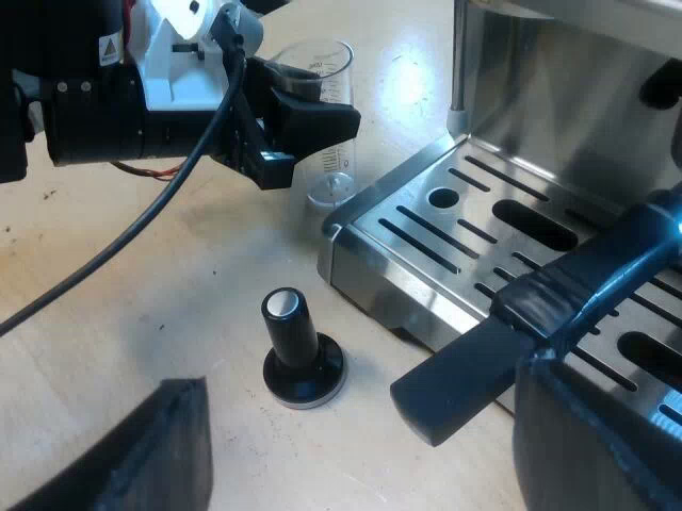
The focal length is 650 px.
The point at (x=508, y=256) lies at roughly 37.4 centimetres from the camera.
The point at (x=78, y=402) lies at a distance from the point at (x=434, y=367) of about 28.9 centimetres.
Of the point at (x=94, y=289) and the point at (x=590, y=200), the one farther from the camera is the point at (x=94, y=289).
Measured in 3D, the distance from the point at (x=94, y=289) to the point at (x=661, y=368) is 37.7 centimetres.
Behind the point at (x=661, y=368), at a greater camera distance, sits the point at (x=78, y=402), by 9.2 centimetres.
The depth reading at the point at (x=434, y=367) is 20.9 centimetres.
